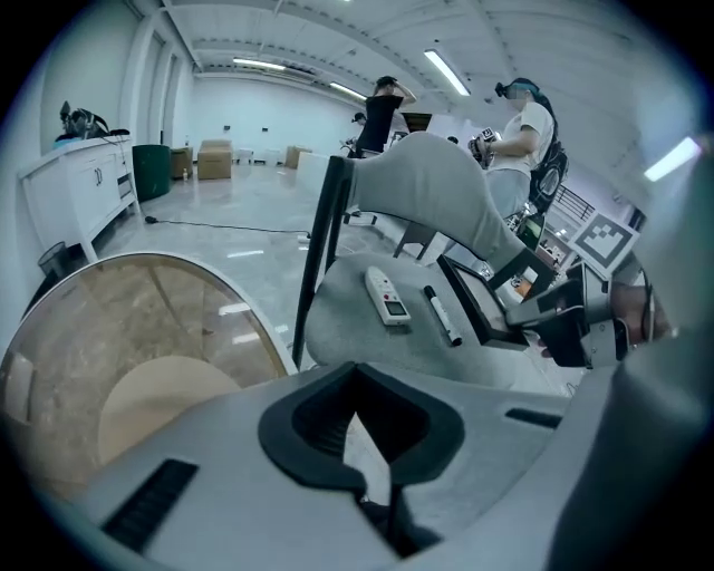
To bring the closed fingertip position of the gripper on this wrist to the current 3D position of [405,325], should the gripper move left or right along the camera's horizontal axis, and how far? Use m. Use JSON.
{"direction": "right", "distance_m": 0.071}

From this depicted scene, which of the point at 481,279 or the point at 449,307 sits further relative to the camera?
the point at 449,307

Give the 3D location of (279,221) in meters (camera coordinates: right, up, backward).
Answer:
(-0.671, 0.554, -1.388)

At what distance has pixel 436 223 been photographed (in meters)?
0.478

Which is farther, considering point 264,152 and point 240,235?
point 264,152

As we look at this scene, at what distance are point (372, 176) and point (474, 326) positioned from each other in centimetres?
35.8

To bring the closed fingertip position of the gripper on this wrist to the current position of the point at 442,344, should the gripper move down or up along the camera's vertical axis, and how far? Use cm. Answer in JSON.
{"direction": "down", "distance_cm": 4.2}

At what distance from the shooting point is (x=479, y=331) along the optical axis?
0.493 ft

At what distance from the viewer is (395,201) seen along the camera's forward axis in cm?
43.2

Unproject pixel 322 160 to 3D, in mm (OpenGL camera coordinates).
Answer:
(-477, 1870, -2201)

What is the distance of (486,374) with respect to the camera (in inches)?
8.26

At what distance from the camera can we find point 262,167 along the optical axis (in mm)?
3572

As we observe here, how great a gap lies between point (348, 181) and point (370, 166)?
0.310 ft

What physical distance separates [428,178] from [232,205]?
184.7cm

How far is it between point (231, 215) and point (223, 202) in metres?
0.433

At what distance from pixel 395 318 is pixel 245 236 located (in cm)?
125.4

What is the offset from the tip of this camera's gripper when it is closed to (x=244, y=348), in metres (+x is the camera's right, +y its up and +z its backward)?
(-0.134, -0.022, -0.058)

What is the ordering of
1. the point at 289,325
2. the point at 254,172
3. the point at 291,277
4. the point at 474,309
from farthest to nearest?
the point at 254,172 > the point at 291,277 > the point at 289,325 > the point at 474,309

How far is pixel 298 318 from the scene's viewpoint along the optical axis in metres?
0.310

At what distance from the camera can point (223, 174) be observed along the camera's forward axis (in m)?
2.093

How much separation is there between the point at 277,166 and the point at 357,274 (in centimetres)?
553.8

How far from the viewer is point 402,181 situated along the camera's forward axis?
1.336 feet

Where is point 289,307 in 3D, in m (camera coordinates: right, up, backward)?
(-0.302, -0.112, -0.749)

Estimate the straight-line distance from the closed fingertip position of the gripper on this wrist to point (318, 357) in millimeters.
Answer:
102

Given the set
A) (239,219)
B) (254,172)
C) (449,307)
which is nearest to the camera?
(449,307)

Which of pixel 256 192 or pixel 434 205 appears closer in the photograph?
pixel 434 205

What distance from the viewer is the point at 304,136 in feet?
13.124
